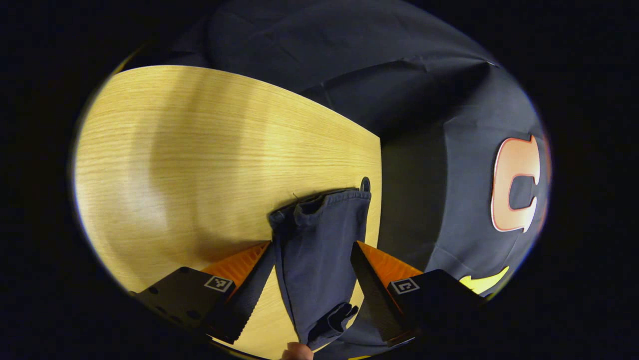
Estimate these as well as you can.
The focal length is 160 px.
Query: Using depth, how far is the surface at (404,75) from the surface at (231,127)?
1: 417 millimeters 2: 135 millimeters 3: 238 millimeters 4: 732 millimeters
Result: 1
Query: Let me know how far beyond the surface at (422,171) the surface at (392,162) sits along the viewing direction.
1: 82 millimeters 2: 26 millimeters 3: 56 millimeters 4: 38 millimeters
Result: 3
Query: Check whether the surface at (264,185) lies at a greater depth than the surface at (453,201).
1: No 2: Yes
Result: 1
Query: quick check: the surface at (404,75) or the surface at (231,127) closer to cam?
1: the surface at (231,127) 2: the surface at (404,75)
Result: 1
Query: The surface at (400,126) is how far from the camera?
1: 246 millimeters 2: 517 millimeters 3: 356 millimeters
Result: 3
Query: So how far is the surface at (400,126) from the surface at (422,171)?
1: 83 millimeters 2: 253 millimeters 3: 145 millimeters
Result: 3
